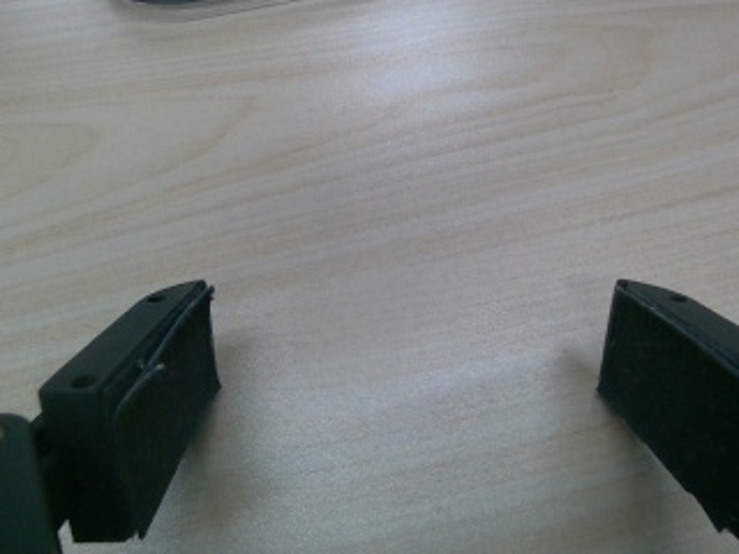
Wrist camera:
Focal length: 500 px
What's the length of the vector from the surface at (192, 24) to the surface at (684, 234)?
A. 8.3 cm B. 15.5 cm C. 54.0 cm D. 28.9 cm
B
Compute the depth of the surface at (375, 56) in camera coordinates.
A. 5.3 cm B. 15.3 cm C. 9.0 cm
B
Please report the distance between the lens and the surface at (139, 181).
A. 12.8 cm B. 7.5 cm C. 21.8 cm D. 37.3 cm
A
